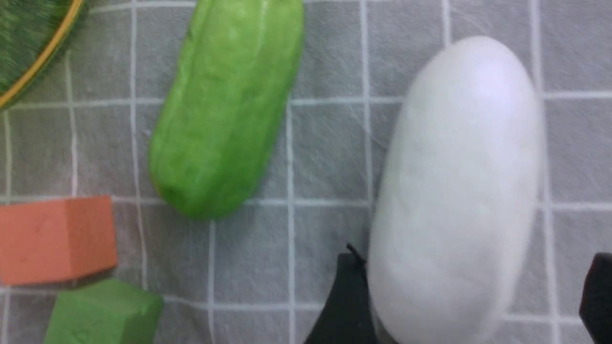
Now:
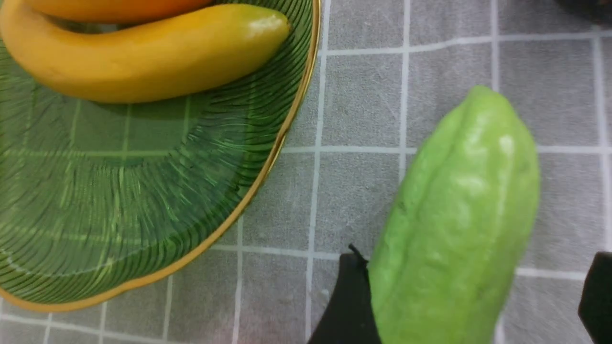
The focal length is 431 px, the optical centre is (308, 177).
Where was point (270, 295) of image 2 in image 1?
[102, 142]
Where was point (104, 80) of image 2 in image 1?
out of view
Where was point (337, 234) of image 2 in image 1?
[155, 81]
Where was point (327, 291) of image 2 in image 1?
[149, 131]
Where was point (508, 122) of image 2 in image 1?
out of view
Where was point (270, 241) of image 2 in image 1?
[97, 94]
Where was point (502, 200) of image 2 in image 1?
[263, 22]
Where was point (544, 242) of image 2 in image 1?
[319, 74]
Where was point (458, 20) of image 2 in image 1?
out of view
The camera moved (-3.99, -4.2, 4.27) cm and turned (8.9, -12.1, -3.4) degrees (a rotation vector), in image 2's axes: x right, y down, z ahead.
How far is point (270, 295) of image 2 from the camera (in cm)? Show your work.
In image 1: (102, 142)
Lens distortion: small
With the camera's turn undone = (102, 142) rotated by (-8.9, 12.1, 3.4) degrees = (206, 201)
Shift in y = 201 − 295 = -94 px
Pixels from centre = 201 − 177 = 24 px
Depth = (focal length × move down − pixels from centre × move ahead) / shift = (431 × (-4.2) − 24 × 4.27) / (-94) = (-1810.2 − 102.48) / (-94) = -1912.68 / (-94) = 20.3 cm
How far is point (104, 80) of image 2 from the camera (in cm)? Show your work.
In image 1: out of view, so can't triangulate
Depth by eye ≈ 21.2 cm
